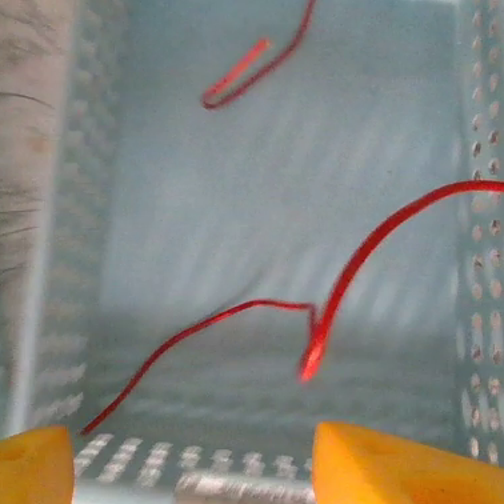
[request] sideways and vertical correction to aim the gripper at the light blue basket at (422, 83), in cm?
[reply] right by 13.5, up by 3.5
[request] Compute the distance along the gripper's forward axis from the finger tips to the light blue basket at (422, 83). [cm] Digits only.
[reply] 23.9
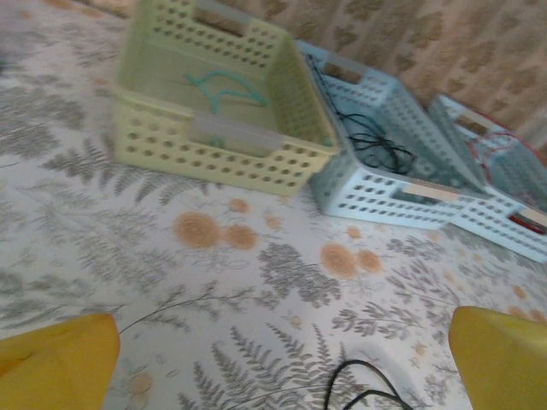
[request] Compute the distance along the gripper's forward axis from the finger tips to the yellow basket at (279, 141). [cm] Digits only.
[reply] 22.0
